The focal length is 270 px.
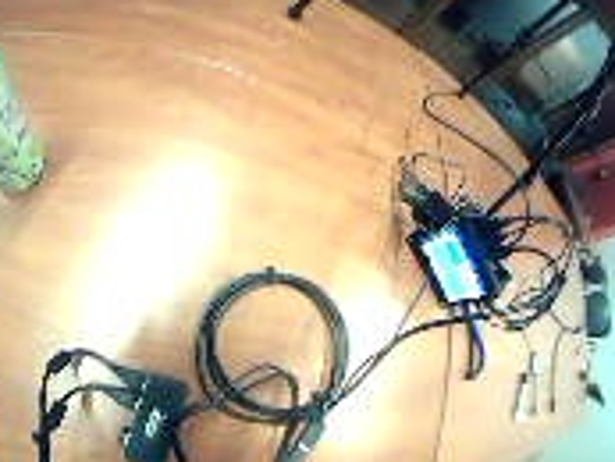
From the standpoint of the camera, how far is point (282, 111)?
391 mm

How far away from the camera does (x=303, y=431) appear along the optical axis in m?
0.240

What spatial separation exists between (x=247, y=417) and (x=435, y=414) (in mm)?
296

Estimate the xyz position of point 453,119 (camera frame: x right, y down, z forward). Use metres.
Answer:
(0.376, -0.305, 0.639)

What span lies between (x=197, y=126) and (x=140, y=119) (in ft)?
0.244

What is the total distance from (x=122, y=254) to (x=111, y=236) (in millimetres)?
23

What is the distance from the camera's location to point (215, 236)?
0.930 feet

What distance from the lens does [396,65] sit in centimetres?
61.8

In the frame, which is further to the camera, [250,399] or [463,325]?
[463,325]

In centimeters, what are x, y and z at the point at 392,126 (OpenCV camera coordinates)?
(16.1, -20.3, 49.4)

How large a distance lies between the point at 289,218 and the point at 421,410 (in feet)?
1.094

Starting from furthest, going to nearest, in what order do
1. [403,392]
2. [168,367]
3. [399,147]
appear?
[399,147] > [403,392] > [168,367]

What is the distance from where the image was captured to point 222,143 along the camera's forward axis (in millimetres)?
329

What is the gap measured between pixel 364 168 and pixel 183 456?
439mm

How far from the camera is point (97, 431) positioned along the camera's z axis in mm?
161

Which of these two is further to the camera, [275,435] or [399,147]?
[399,147]

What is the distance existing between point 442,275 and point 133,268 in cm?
39.1

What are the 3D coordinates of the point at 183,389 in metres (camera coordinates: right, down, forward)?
(-0.119, 0.146, 0.208)

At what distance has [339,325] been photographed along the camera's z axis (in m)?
0.300

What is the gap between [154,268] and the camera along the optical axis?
0.244m

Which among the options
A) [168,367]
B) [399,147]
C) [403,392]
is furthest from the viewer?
[399,147]

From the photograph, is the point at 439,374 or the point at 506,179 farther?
the point at 506,179

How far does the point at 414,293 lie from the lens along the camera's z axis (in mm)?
373
